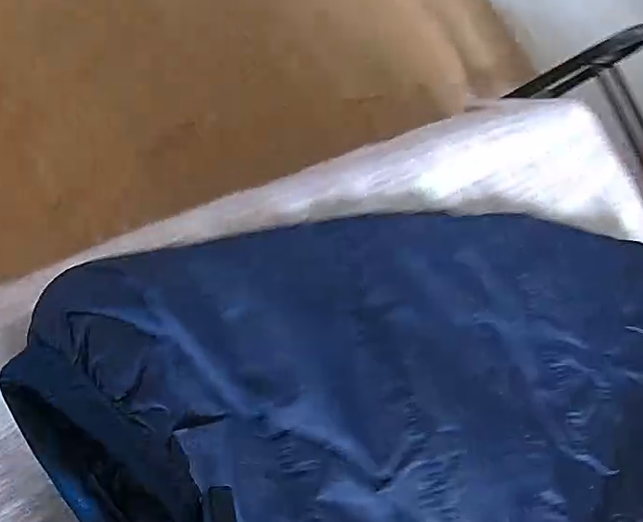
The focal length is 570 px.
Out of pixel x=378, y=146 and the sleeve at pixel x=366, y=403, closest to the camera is the sleeve at pixel x=366, y=403.
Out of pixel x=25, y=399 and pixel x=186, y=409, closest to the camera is pixel x=25, y=399.
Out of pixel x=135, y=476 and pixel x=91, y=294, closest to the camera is pixel x=135, y=476.
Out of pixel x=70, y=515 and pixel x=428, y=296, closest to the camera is pixel x=70, y=515.
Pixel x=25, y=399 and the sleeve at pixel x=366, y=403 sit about one hundred twelve millimetres from each other.
